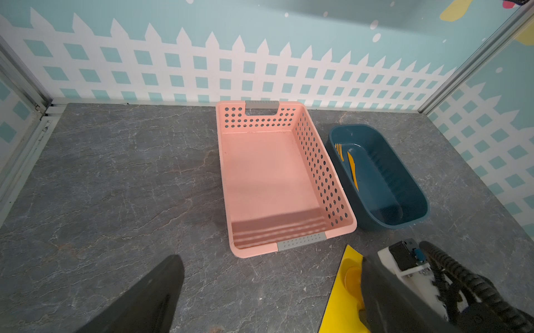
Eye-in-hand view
Prompt: Tell me the along-axis distance from the gripper's tips to the basket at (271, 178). Give it in cm.
Response: 29.5 centimetres

Prompt: Is the basket left or right of the gripper, and by how much (cm)?
Response: 0.7 centimetres to the right

